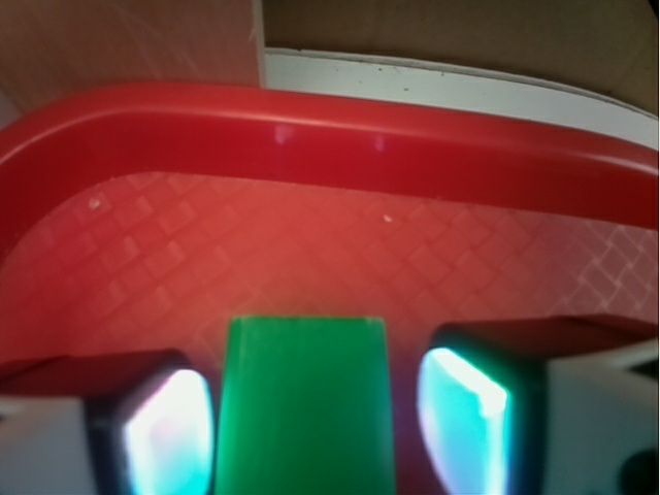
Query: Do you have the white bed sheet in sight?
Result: nope
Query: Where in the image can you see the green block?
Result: (305, 402)
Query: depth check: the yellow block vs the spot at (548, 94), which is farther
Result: not in this picture
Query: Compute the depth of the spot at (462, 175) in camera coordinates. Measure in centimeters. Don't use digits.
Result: nine centimetres
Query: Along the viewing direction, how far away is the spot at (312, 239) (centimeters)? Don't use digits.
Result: nine centimetres
